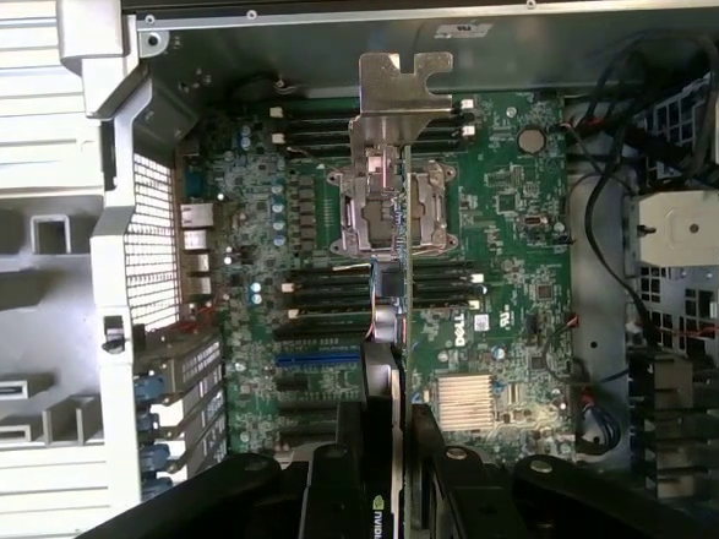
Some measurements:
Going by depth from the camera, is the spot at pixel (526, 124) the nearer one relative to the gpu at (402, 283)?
no
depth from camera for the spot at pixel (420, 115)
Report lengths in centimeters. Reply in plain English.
The distance between the lens and the spot at pixel (420, 115) is 14 cm.
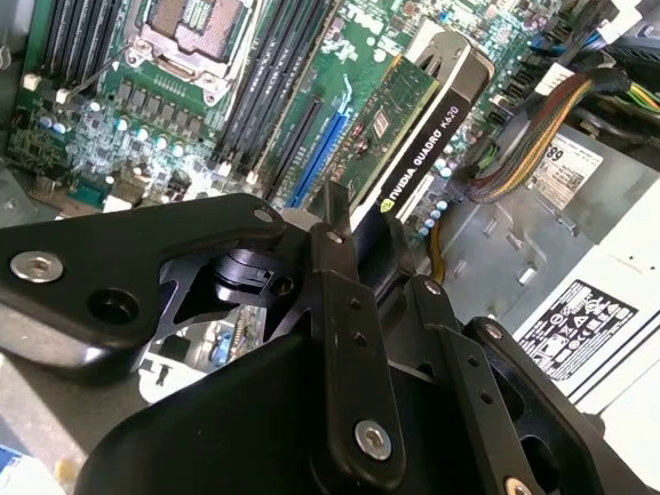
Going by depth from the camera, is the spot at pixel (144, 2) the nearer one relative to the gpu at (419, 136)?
no
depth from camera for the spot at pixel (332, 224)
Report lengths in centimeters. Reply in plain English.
The distance between the lens and the spot at pixel (332, 224) is 12 cm.
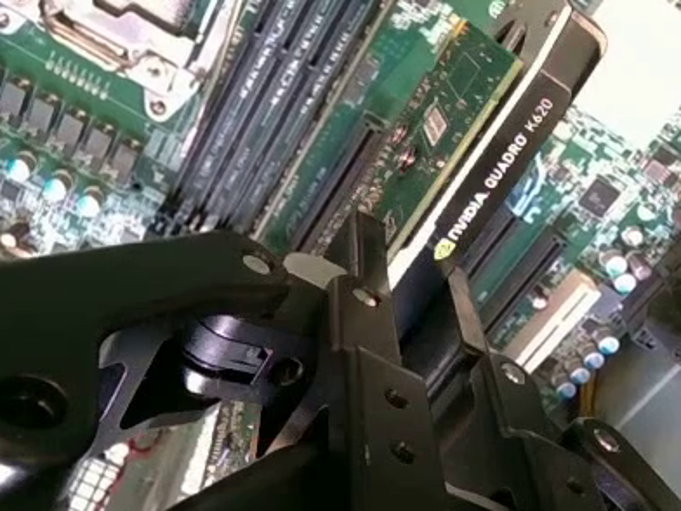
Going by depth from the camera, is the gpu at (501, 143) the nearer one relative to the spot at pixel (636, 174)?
yes
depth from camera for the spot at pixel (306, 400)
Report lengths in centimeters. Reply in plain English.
The distance between the lens and the spot at pixel (306, 400) is 10 cm.
